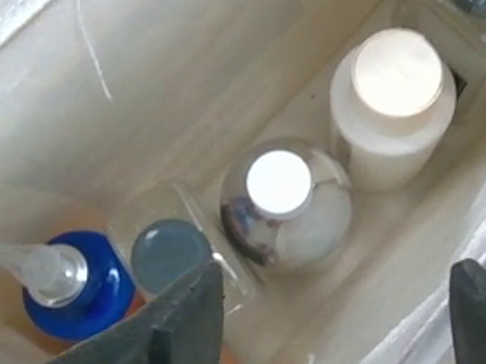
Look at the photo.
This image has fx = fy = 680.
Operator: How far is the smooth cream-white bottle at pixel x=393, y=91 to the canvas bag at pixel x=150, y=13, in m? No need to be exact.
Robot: Looks like 0.13 meters.
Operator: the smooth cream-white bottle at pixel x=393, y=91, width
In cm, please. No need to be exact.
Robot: 7 centimeters wide.
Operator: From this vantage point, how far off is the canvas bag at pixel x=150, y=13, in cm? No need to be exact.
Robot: The depth is 26 centimeters.
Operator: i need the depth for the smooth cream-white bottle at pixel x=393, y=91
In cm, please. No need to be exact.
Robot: It's roughly 34 centimeters from the lens.
